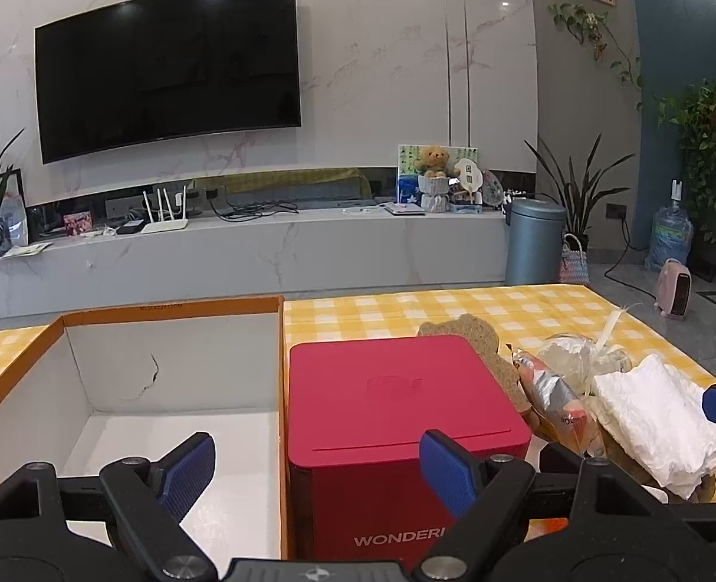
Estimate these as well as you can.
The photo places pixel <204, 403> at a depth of 1.3 ft.
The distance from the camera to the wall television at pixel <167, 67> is 5.2 ft.
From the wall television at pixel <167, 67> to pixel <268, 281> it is 3.4 ft.
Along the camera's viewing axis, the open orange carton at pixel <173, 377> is 1.2 ft out.
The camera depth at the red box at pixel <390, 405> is 0.8 ft.
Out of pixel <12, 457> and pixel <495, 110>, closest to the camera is pixel <12, 457>.
